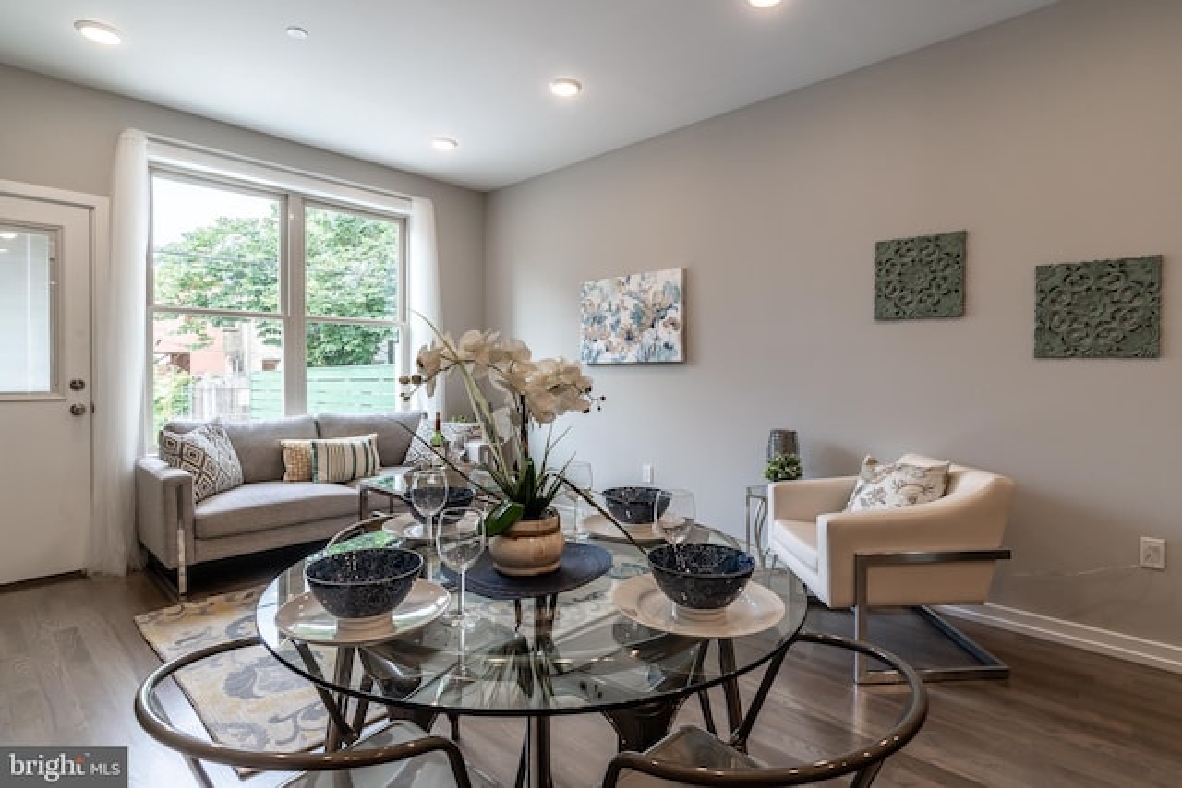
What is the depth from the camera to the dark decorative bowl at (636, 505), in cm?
165.2
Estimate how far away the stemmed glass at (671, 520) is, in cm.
142.0
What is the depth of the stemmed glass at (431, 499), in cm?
153.6
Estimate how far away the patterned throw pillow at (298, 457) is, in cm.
376.2
